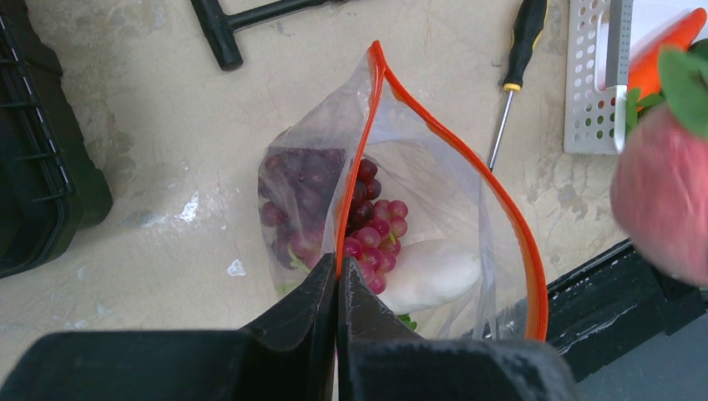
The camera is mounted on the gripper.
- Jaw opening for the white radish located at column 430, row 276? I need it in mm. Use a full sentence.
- Width-wise, the white radish located at column 430, row 276 comes in at 74 millimetres.
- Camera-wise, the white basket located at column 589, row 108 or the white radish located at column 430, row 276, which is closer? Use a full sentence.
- Looking at the white basket located at column 589, row 108 and the white radish located at column 430, row 276, what sits nearer the lens is the white radish.
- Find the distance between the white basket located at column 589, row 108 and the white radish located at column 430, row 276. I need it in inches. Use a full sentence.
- The distance separating the white basket located at column 589, row 108 and the white radish located at column 430, row 276 is roughly 10.2 inches.
